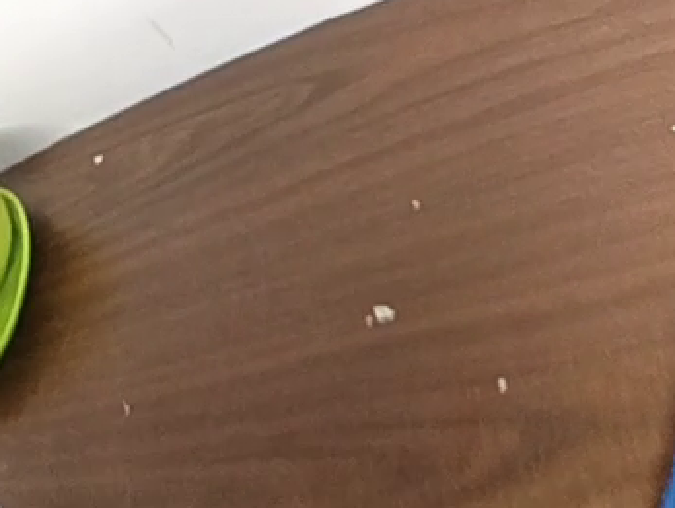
Relative to the camera, is the spot at pixel (366,349) nearer than the spot at pixel (209,145)? Yes or no? Yes
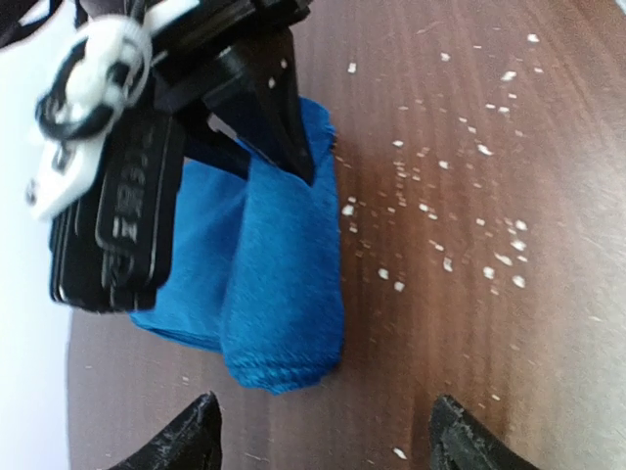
Relative to the camera, is the spot at pixel (240,165) nearer than the spot at pixel (128,403)? Yes or no? Yes
